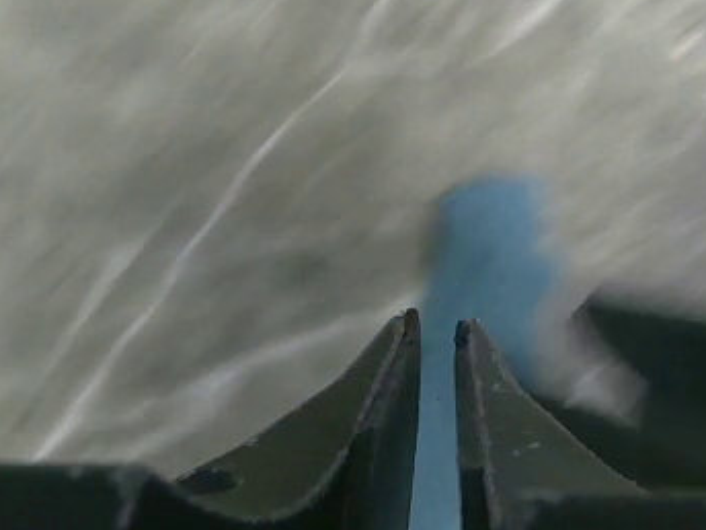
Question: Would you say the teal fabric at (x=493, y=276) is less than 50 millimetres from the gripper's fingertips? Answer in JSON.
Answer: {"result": false}

